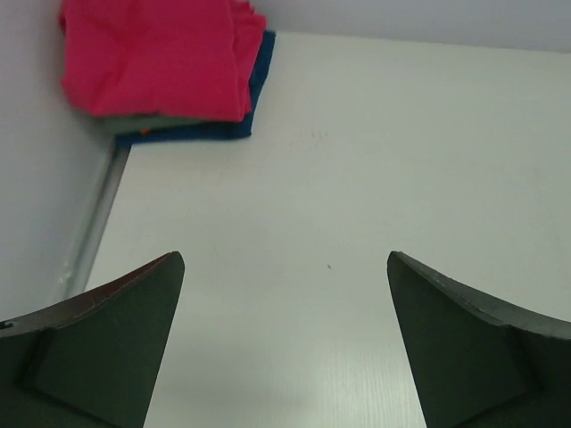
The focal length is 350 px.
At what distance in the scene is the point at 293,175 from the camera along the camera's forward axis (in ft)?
1.620

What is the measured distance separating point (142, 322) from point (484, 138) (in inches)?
22.09

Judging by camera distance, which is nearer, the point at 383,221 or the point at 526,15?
the point at 383,221

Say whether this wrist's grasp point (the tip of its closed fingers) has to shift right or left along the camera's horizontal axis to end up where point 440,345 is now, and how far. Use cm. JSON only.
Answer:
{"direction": "right", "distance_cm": 4.8}

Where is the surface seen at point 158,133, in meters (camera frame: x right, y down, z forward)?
(-0.177, -0.133, 0.519)

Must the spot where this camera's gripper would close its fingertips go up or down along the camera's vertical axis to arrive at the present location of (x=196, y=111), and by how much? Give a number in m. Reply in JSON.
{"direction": "up", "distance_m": 0.164}

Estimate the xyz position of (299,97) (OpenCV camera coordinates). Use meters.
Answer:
(0.034, -0.200, 0.554)

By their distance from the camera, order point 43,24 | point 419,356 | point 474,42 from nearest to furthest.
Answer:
point 419,356
point 43,24
point 474,42

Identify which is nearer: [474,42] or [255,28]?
[255,28]

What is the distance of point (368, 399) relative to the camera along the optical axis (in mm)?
375

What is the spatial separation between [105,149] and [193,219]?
7.75 inches

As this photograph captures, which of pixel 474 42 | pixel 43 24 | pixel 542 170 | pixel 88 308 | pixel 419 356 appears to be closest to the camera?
pixel 88 308

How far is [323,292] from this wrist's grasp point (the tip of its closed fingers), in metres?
0.288

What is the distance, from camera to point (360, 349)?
0.396 meters

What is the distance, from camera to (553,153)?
503 millimetres

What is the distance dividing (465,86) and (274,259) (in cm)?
43.1

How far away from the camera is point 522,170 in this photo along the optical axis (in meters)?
0.490

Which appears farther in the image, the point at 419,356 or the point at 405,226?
the point at 405,226

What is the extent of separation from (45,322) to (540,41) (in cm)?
79.2

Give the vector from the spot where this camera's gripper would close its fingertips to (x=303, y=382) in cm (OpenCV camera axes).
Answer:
(3.0, 15.8, 23.5)

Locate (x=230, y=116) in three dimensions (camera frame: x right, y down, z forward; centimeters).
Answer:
(-6.3, -14.1, 46.2)

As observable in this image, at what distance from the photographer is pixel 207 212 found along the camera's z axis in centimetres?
47.3

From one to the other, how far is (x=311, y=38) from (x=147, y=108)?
32.8 cm

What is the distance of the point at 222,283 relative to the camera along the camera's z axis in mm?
433

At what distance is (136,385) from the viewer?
10.7 cm

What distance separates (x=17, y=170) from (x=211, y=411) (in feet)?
1.114

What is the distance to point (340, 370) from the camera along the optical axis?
38.8 cm
